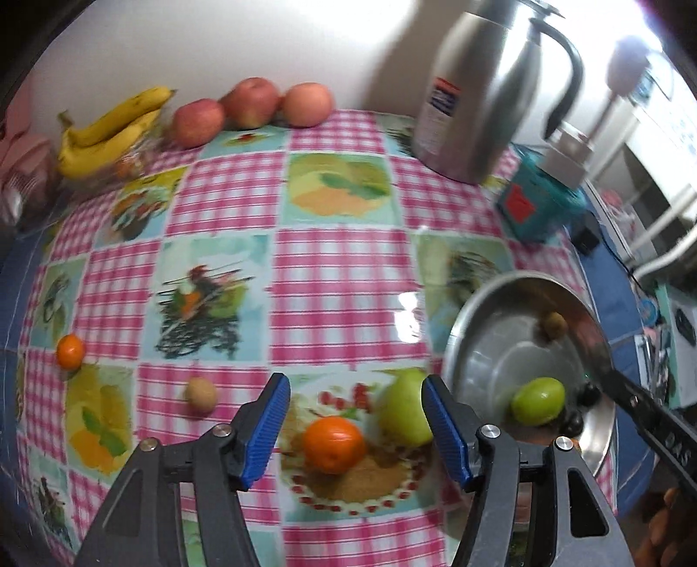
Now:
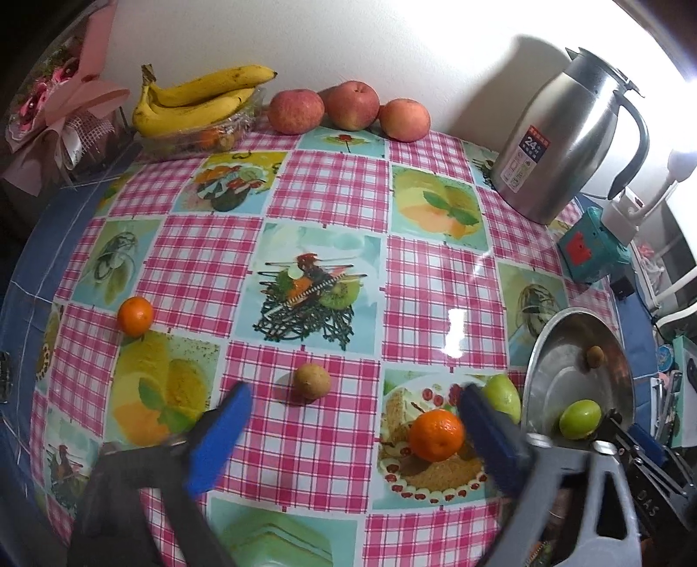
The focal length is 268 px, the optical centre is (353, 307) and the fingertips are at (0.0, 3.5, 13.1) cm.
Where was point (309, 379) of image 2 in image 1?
[193, 393]
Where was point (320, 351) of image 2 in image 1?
[211, 363]
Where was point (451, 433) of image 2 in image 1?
[341, 444]
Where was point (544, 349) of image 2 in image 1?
[476, 327]
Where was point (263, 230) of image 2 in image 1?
[161, 251]
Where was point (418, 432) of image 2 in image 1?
[307, 444]
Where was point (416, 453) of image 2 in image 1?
[310, 465]
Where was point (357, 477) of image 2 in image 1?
[262, 489]
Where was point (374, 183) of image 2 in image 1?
[267, 178]
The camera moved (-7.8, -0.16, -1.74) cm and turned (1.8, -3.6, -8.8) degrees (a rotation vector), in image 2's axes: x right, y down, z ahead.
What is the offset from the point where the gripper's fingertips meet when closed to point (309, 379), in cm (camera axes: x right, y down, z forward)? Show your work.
In image 1: (193, 393)
Lens distortion: too large to triangulate
Estimated depth ≈ 17.4 cm
Right of the camera ≈ -3.0 cm
Down from the camera ≈ 4.8 cm
From the fingertips = (right, down, depth) - fingertips = (-3.0, 4.8, 17.4) - (0.0, 3.5, 13.1) = (-3.0, 1.3, 4.3) cm
Would closing now pinch that exact spot? no
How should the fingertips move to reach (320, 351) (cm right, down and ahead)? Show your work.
In image 1: (211, 363)
Lens distortion: too large to triangulate
Estimated depth ≈ 20.5 cm
Right of the camera = (x - centre x) · depth / focal length = (320 - 353) · 20.5 / 268 = -2.5 cm
Down from the camera = (y - centre y) · depth / focal length = (351 - 307) · 20.5 / 268 = 3.4 cm
From the fingertips = (right, down, depth) - fingertips = (-2.5, 3.4, 20.5) - (0.0, 3.5, 13.1) = (-2.5, -0.1, 7.4) cm
Would closing now pinch that exact spot? no
